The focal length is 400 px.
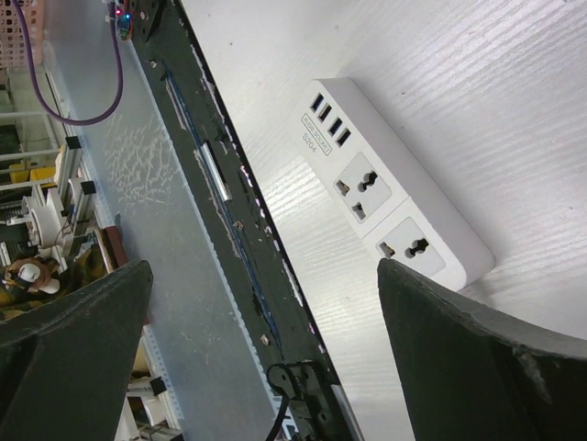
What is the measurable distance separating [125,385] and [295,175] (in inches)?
9.50

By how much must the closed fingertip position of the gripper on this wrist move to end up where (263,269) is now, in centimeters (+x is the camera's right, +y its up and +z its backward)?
(-1.9, -3.3, -25.5)

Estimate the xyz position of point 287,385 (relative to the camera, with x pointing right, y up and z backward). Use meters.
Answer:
(-0.007, -0.168, -0.403)

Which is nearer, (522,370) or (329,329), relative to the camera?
(522,370)

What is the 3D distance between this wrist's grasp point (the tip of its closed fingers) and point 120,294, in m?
0.05

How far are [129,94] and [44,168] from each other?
4243 mm

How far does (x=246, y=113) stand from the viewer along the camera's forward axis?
0.37 m

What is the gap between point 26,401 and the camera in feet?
0.23

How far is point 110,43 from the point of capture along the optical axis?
0.57 m

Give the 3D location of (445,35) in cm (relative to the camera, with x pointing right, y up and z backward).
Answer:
(8.3, 10.1, -22.3)

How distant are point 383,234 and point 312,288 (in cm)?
12.7

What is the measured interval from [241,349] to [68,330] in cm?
41.2

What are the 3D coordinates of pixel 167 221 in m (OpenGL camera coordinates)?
(-0.181, -0.002, -0.557)

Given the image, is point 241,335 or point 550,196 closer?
point 550,196

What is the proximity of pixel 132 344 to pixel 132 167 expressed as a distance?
0.54m

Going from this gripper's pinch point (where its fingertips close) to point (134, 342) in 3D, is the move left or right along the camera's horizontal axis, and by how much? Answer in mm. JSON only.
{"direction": "left", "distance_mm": 41}

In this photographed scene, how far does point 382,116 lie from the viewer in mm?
263

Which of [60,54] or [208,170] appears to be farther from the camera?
[60,54]

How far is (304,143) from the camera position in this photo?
0.911 feet

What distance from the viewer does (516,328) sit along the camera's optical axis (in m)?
0.09

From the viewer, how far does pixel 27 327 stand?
0.08 metres

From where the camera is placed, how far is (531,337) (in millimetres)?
78

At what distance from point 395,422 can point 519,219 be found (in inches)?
7.56

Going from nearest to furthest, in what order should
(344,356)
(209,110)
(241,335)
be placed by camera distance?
(344,356), (209,110), (241,335)

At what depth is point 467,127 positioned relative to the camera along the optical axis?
0.23 metres

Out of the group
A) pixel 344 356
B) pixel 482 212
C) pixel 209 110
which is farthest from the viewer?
pixel 209 110

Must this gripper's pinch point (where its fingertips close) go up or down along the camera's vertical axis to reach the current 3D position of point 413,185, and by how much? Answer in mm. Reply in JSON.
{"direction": "up", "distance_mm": 38}
